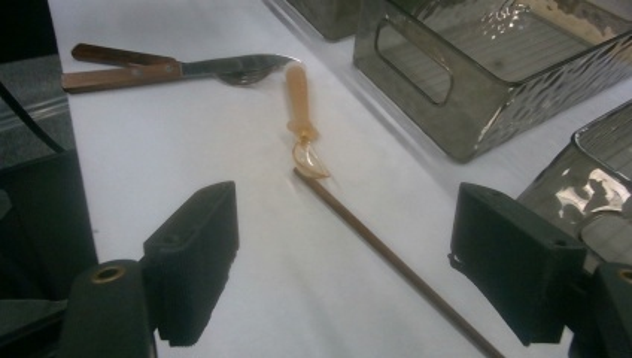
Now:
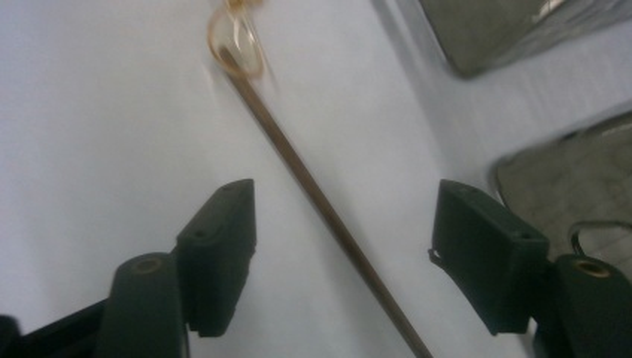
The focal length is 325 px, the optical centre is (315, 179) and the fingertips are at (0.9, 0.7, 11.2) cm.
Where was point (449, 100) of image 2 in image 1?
[457, 178]
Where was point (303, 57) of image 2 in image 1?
[351, 165]
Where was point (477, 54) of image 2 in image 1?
[465, 148]
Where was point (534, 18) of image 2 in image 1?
[489, 122]
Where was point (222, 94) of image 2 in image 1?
[302, 194]
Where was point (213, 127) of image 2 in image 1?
[299, 215]
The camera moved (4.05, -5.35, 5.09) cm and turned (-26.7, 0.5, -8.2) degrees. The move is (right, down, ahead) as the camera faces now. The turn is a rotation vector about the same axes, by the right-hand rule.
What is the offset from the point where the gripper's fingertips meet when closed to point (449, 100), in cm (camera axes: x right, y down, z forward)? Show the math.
Match in image 1: (457, 178)
Lens distortion: small
Without the rotation = (457, 178) rotated by (26.7, -0.5, 8.2) degrees = (478, 39)
Disparity in y = 39 - 100 = -61 px
Pixels from centre = 39 - 179 = -140 px
Depth = (focal length · move down - pixels from centre · move ahead) / disparity = (325 · (-5.35) - (-140) · 5.09) / (-61) = (-1738.75 - (-712.6)) / (-61) = -1026.15 / (-61) = 16.8 cm
Right of the camera = (x - centre x) · depth / focal length = (449 - 315) · 16.8 / 325 = 6.9 cm
Down from the camera = (y - centre y) · depth / focal length = (100 - 179) · 16.8 / 325 = -4.1 cm
From the fingertips = (right, down, depth) - fingertips = (6.9, -4.1, 16.8) - (0.9, 0.7, 11.2) = (6.0, -4.8, 5.6) cm
Would the fingertips close on that exact spot? no
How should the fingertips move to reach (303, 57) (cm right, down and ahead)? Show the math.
Match in image 1: (351, 165)
Lens distortion: small
Without the rotation = (351, 165) rotated by (26.7, -0.5, 8.2) degrees = (367, 5)
Disparity in x = 367 - 303 = 64 px
Pixels from centre = 367 - 315 = 52 px
Depth = (focal length · move right - pixels from centre · move ahead) / disparity = (325 · 4.05 - 52 · 5.09) / 64 = (1316.25 - 264.68) / 64 = 1051.57 / 64 = 16.4 cm
Right of the camera = (x - centre x) · depth / focal length = (303 - 315) · 16.4 / 325 = -0.6 cm
Down from the camera = (y - centre y) · depth / focal length = (57 - 179) · 16.4 / 325 = -6.2 cm
From the fingertips = (right, down, depth) - fingertips = (-0.6, -6.2, 16.4) - (0.9, 0.7, 11.2) = (-1.5, -6.9, 5.2) cm
Would the fingertips close on that exact spot? no
